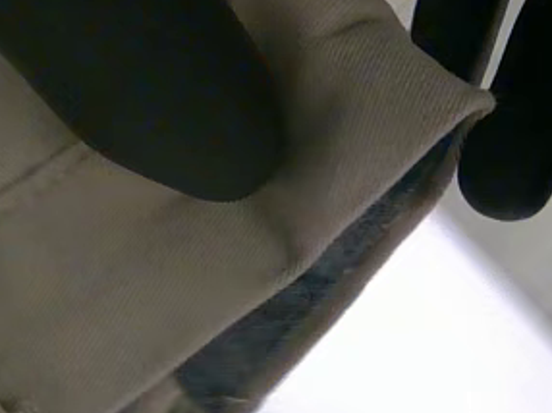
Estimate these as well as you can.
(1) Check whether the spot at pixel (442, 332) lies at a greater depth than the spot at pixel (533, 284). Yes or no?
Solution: no
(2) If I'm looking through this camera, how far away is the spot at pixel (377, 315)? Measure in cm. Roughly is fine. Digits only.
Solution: 56
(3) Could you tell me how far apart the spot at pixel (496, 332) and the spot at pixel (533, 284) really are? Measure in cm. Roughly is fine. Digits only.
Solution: 9
